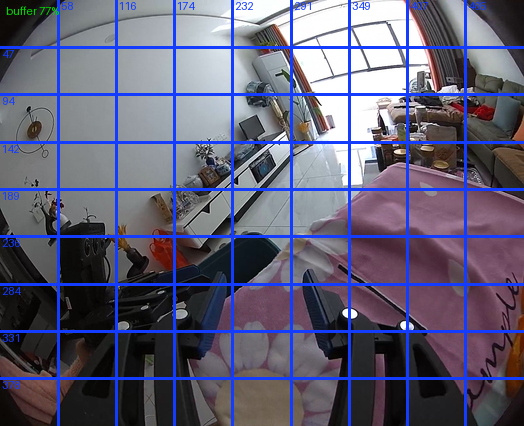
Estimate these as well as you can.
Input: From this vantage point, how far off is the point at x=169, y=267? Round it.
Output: The depth is 1.45m.
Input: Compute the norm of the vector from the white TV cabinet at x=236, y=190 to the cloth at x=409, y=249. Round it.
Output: roughly 1.81m
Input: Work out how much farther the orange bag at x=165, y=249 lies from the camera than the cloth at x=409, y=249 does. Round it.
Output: The orange bag at x=165, y=249 is farther by 1.24m.
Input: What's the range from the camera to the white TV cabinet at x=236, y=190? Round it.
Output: Roughly 1.89m.
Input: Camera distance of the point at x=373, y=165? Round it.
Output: Somewhere near 1.03m.
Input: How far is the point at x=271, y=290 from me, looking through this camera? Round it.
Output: Depth: 0.22m.
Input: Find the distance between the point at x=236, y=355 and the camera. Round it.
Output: About 0.17m from the camera.
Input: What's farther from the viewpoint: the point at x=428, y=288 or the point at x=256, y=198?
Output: The point at x=256, y=198 is further.
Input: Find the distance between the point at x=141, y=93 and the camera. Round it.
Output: About 1.34m from the camera.
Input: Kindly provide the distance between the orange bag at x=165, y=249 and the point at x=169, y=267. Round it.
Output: The distance is about 0.15m.
